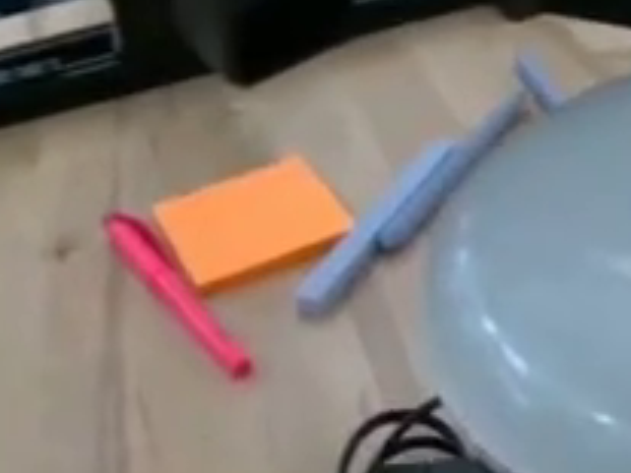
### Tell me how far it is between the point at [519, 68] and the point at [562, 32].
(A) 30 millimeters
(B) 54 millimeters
B

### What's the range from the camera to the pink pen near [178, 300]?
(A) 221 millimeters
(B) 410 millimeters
B

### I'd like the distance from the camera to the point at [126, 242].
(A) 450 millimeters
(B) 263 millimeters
A

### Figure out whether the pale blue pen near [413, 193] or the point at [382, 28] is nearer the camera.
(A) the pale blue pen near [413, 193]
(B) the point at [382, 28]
A

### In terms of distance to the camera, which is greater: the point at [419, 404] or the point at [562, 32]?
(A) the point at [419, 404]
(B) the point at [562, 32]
B

